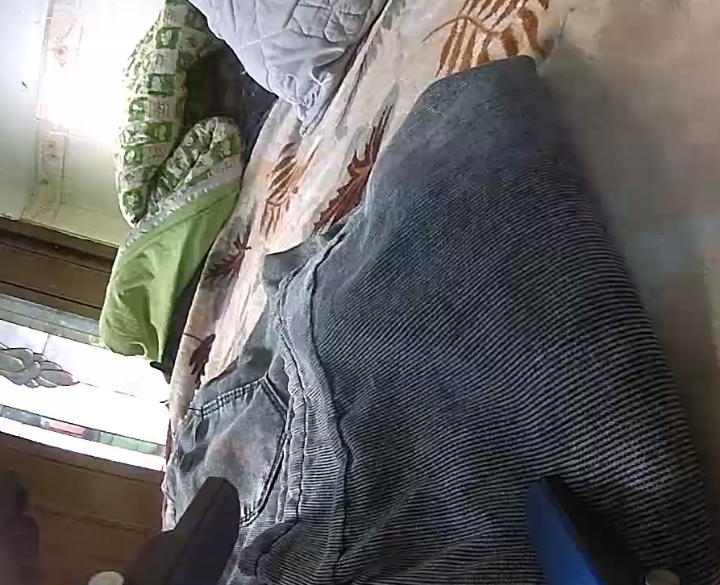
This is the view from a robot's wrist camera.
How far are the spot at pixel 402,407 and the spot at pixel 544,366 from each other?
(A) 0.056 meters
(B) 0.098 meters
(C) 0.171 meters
A
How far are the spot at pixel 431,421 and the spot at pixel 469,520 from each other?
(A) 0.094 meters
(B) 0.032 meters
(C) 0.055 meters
B
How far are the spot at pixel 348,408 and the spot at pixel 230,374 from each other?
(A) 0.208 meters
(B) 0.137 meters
A
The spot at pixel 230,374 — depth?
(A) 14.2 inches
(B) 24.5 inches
A
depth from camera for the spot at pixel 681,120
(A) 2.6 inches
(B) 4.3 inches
B
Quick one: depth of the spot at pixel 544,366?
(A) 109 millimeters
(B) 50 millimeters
A
